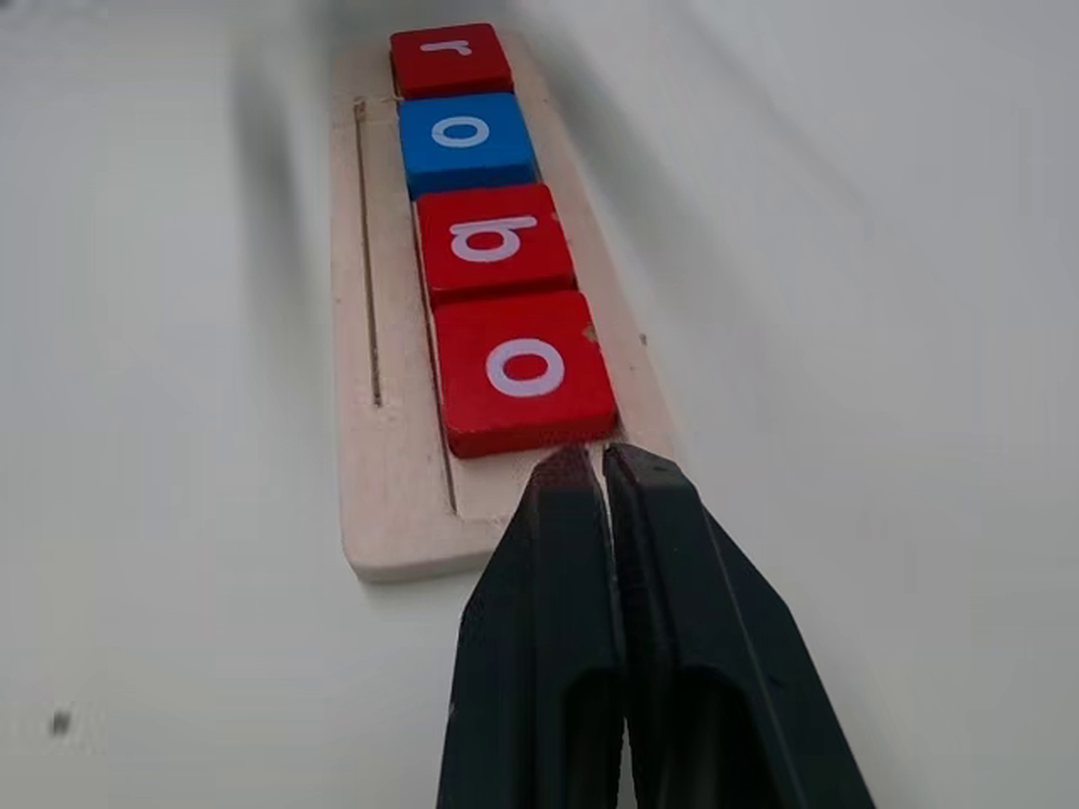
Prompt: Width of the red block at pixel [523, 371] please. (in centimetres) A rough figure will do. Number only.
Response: 3

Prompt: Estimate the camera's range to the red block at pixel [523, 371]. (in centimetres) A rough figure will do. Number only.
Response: 12

